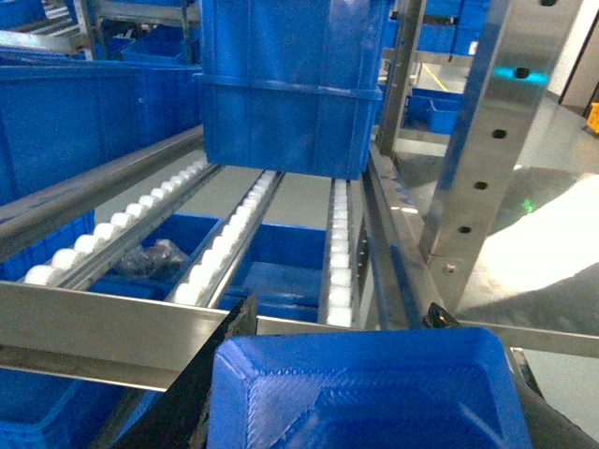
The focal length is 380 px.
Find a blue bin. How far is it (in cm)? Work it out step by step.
Location: (290, 79)
Edge pixels: (204, 85), (377, 89)
Size in the image = √((377 − 204)² + (89 − 85)²) = 173 px
True size ≈ 31.1 cm
Depth = focal length × true size / size in the image = 380 × 31.1 / 173 = 68.3 cm
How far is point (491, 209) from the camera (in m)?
0.36
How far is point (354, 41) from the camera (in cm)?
62.8
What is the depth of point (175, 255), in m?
1.23
